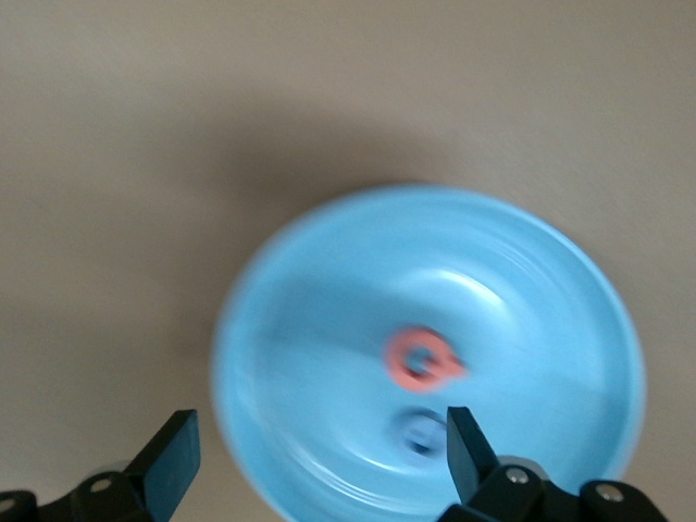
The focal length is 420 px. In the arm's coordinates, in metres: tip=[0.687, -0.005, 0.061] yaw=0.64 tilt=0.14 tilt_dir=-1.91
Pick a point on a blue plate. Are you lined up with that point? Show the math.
Blue plate: pixel (327, 315)
Spot straight below the gripper: (340, 358)
Gap right in the picture ≈ -0.005 m
Gap up in the picture ≈ 0.023 m
Picture right, in the arm's axes = (cos(yaw), sin(yaw)) = (cos(0.64), sin(0.64)) = (0.802, 0.597)
Picture up, in the arm's axes = (-sin(yaw), cos(yaw)) = (-0.597, 0.802)
Move = gap right * picture right + gap up * picture up = -0.005 * (0.802, 0.597) + 0.023 * (-0.597, 0.802) = (-0.018, 0.015) m
New position = tip + move = (0.687, -0.005) + (-0.018, 0.015) = (0.669, 0.010) m
Distance to move = sqrt((-0.018)^2 + 0.015^2) = 0.023 m
Lined up (within 0.02 m)? 0.023 >= 0.02, so no
